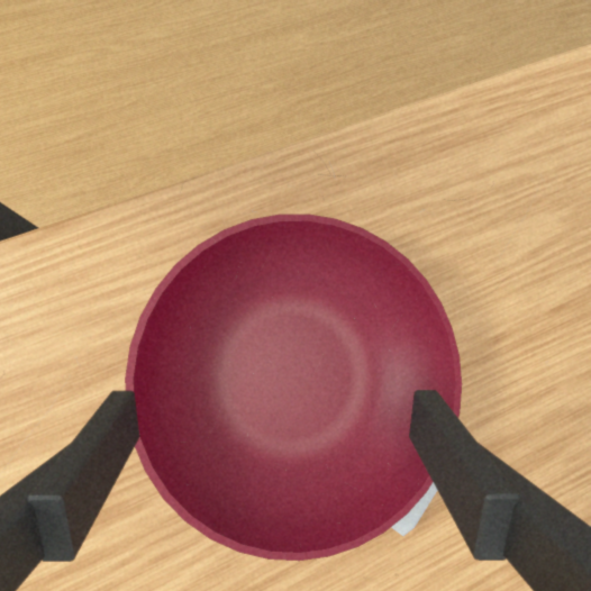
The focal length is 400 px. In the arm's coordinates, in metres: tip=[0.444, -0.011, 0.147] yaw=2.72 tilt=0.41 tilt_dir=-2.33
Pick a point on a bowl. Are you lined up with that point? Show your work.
Bowl: pixel (289, 385)
Where the gripper would land: (247, 382)
Gap right in the picture: about 0.020 m
Gap up in the picture: about -0.002 m
Picture right, in the arm's axes = (cos(yaw), sin(yaw)) = (cos(2.72), sin(2.72)) = (-0.912, 0.409)
Picture up, in the arm's axes = (-sin(yaw), cos(yaw)) = (-0.409, -0.912)
Move = gap right * picture right + gap up * picture up = 0.020 * (-0.912, 0.409) + (-0.002) * (-0.409, -0.912) = (-0.017, 0.010) m
Goal = tip + move = (0.444, -0.011) + (-0.017, 0.010) = (0.427, -0.001) m
Length of the move = sqrt((-0.017)^2 + 0.010^2) = 0.01972 m
Lined up (within 0.02 m)? 0.01972 < 0.02, so yes
